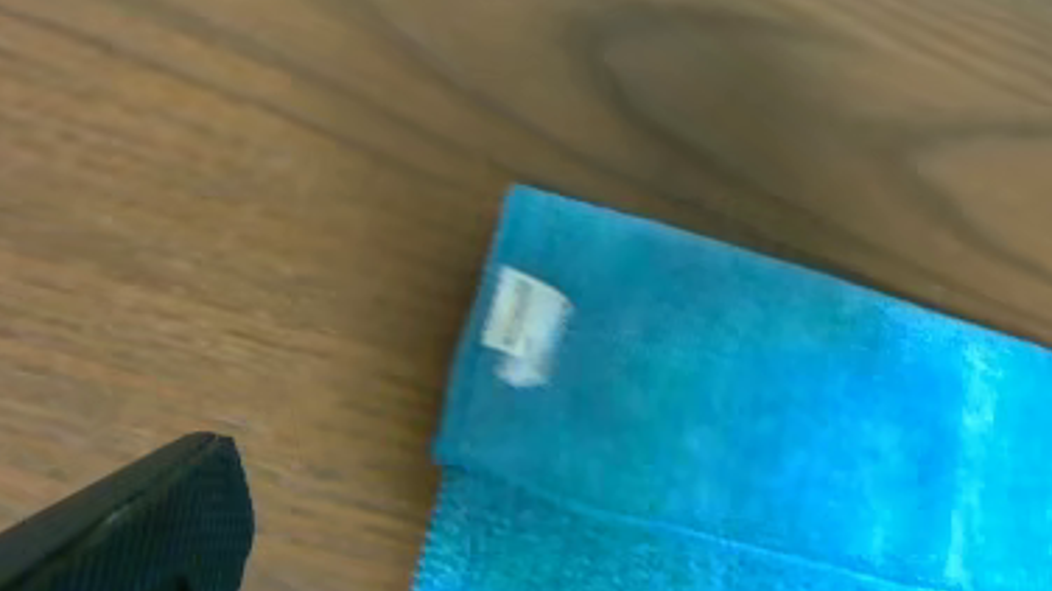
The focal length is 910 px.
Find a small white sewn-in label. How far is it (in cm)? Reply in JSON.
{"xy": [527, 315], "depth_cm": 24.4}
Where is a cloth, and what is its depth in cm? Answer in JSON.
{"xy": [765, 457], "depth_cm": 25.1}
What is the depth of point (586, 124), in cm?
27.9
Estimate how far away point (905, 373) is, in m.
0.274
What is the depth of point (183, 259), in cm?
22.7
